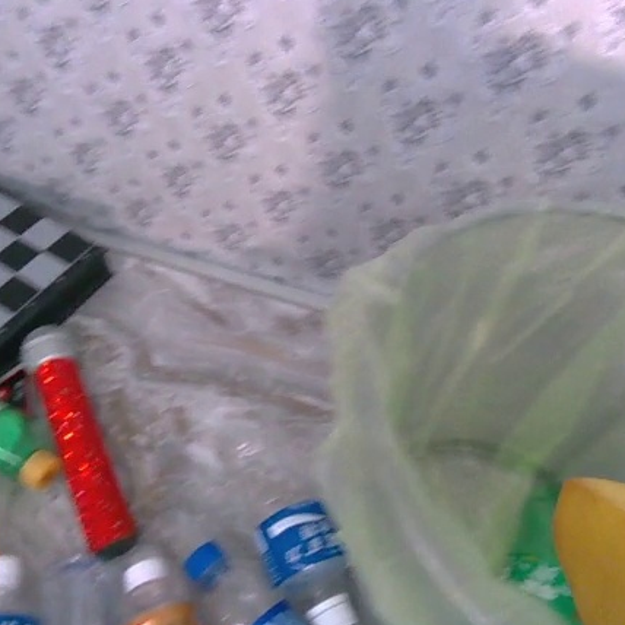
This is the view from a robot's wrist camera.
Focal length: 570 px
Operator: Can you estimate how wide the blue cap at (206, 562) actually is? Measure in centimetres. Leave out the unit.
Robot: 3.0
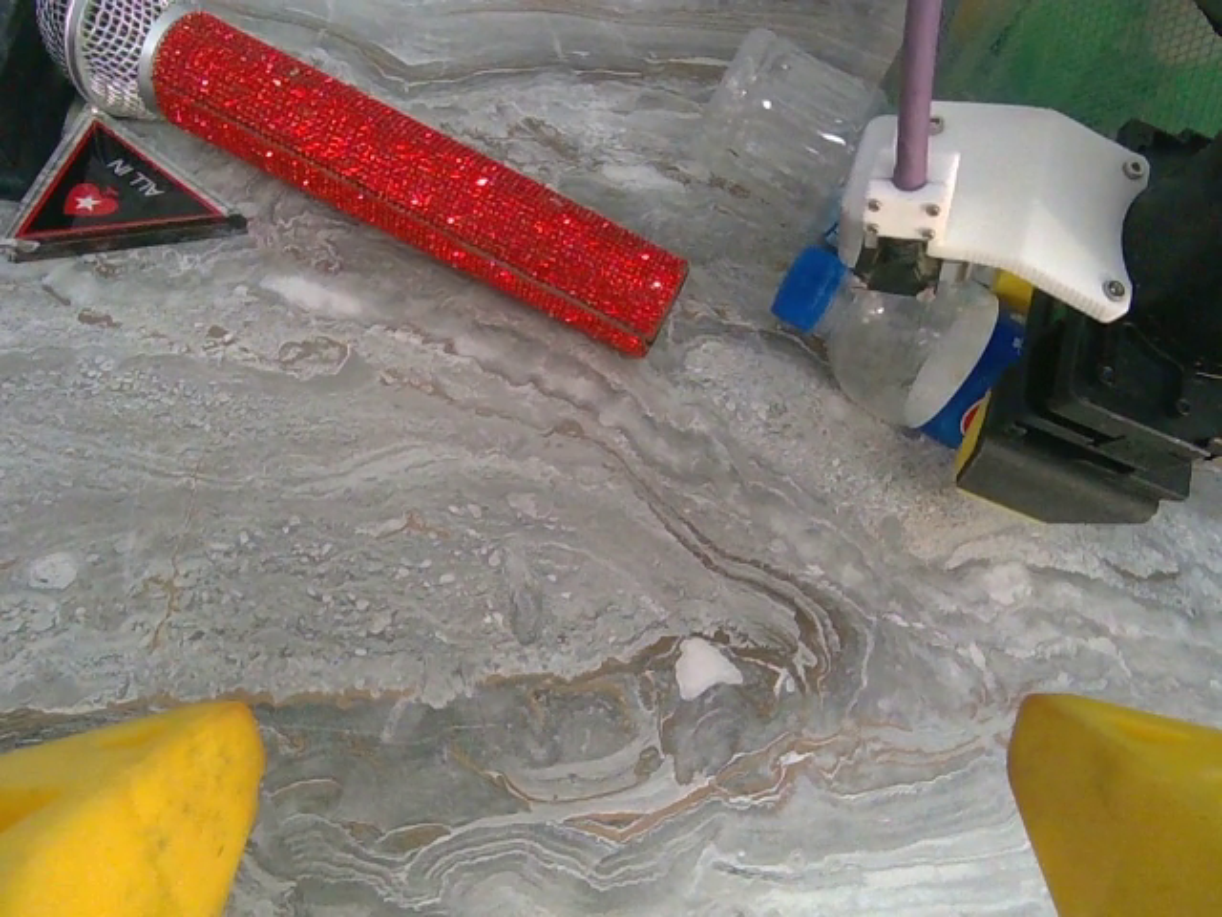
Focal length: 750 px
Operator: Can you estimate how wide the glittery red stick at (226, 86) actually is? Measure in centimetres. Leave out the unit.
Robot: 3.7
